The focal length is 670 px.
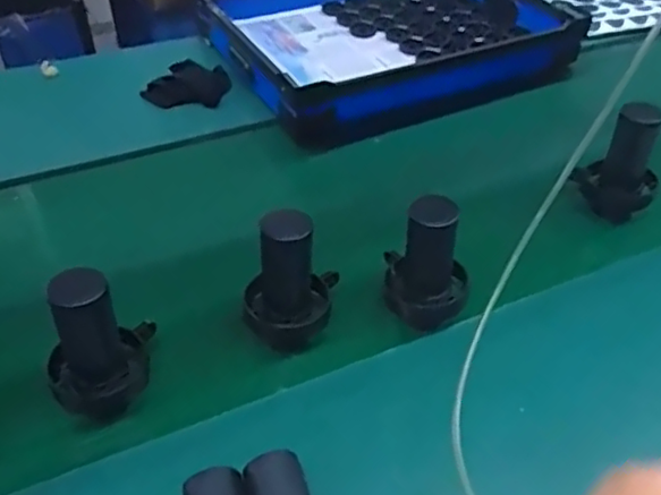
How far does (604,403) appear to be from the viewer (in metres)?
0.739

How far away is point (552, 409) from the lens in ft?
2.374

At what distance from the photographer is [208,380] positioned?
74.1 cm

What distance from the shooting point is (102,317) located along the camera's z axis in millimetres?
626

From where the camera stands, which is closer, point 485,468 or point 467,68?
point 485,468

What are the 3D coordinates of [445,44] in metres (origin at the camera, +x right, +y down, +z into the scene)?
(0.234, -0.414, 1.367)

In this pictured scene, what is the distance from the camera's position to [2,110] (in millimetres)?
1197

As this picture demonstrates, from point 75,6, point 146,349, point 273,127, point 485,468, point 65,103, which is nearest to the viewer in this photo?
point 485,468

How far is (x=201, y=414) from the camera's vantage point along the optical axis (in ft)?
2.390

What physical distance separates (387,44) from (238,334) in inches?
31.97

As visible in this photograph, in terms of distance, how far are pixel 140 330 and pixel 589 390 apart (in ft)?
1.654

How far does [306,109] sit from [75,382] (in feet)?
1.830

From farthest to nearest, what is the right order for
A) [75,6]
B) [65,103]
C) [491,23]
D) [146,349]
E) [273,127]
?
[75,6] > [491,23] > [65,103] > [273,127] > [146,349]

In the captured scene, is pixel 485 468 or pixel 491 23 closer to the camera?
pixel 485 468

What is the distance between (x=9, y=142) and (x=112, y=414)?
0.746m

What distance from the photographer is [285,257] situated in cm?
70.4

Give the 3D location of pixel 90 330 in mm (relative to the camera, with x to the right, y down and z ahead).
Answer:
(-226, 78, 625)

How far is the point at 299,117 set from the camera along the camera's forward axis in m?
1.062

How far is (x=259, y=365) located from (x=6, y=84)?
77.4cm

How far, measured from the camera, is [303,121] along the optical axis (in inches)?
42.02

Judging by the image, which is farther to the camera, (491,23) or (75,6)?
(75,6)

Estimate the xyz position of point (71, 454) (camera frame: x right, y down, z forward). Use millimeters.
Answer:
(-263, 211, 676)

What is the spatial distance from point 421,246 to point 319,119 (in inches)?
14.82
